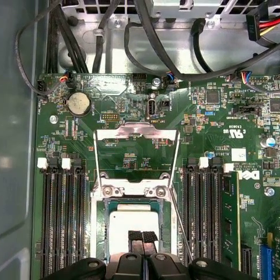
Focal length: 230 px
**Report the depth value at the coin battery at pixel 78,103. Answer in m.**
Roughly 0.205 meters.

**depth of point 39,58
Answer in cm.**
Roughly 21.4 centimeters.

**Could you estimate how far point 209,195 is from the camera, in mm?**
Roughly 205 millimeters.

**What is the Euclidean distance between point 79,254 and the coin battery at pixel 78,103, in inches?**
Estimated: 5.2 inches.

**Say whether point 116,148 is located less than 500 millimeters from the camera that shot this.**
Yes

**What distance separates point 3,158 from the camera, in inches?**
It's roughly 6.2 inches from the lens.

